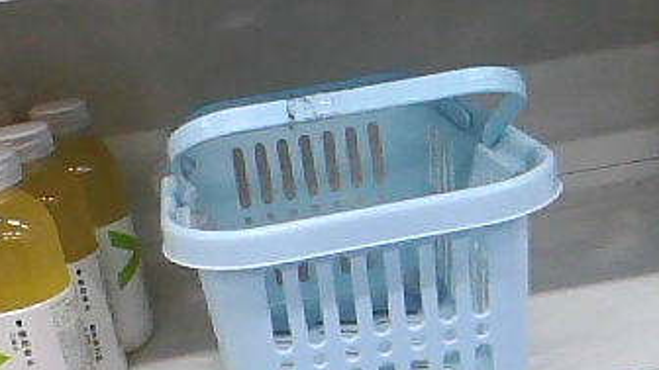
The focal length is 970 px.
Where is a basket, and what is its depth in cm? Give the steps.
Position in the image: (375, 335)
Endpoints: (206, 299), (527, 245)
Apparent size = sqrt((527 - 206)^2 + (299 - 245)^2) = 326 px
Actual size: about 15.8 cm
Distance = focal length * actual size / apparent size = 970 * 15.8 / 326 = 47.0 cm
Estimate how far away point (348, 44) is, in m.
0.825
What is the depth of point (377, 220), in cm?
43.9
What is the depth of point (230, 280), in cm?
46.1
